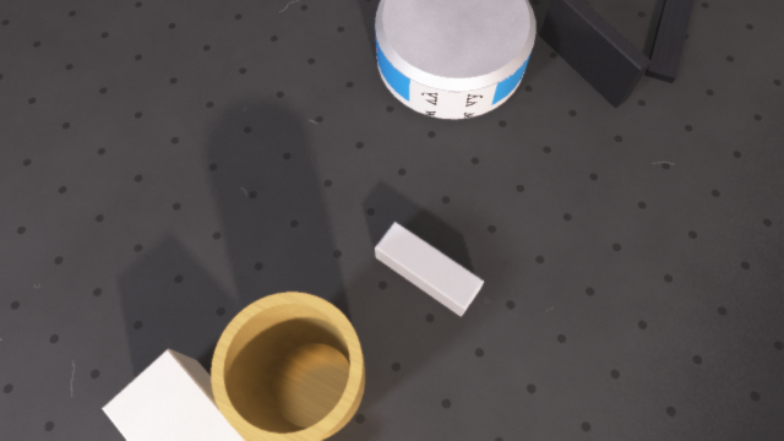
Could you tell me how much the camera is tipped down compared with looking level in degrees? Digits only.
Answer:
68
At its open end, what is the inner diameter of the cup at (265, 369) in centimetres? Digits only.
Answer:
4.4
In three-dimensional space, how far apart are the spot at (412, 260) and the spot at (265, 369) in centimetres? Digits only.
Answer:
8.2
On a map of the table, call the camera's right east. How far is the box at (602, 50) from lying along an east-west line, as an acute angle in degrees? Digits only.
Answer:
53
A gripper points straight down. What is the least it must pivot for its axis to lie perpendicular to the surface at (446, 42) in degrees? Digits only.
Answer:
0
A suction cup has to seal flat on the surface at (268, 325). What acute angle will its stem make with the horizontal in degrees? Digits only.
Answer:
2
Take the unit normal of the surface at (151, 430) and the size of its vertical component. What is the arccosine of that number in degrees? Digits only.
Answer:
0
